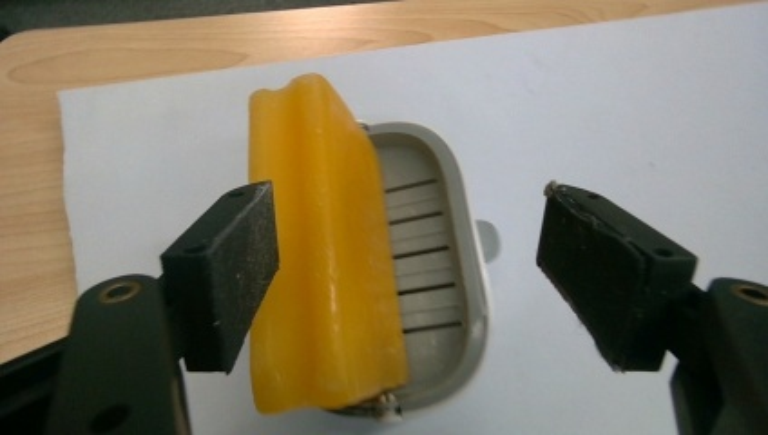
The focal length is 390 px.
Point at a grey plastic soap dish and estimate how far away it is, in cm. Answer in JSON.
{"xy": [433, 231], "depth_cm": 18.4}
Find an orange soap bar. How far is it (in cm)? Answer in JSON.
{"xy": [328, 359], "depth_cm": 11.7}
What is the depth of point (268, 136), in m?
0.148
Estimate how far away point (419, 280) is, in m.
0.177
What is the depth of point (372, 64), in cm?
26.3
